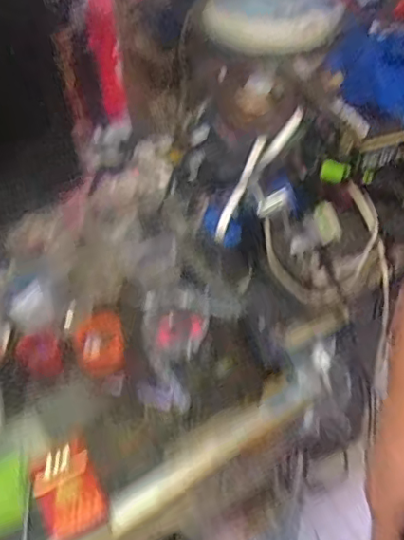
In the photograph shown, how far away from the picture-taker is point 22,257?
748 mm

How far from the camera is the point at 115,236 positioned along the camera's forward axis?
81.5 centimetres

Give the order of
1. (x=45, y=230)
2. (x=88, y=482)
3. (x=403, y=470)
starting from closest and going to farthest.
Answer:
(x=403, y=470) < (x=88, y=482) < (x=45, y=230)

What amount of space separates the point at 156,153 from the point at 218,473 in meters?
0.548

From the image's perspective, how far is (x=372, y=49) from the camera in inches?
38.06

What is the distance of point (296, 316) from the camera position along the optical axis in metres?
0.914

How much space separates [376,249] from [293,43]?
497mm

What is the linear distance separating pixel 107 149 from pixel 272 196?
28.3 cm

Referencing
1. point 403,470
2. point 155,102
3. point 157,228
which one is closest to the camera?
point 403,470

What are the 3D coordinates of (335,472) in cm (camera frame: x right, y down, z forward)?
(27.4, 41.3, 121.0)

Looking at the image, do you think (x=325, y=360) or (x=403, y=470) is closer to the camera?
(x=403, y=470)

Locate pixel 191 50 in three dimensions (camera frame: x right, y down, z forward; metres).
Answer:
(-0.028, -0.562, 1.469)

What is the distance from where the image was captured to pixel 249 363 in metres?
0.798

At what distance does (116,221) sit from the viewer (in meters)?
0.838

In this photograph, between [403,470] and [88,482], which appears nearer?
[403,470]

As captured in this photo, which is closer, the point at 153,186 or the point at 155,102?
the point at 153,186

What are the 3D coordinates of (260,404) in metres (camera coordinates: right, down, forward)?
(0.068, 0.156, 0.685)

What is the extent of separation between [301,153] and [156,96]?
68.5 cm

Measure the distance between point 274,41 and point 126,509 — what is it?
90.4 cm

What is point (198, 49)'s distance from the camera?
1.488 m

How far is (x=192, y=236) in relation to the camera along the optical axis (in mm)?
881

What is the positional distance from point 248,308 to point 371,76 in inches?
17.38

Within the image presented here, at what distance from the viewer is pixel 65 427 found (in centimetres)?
79.7
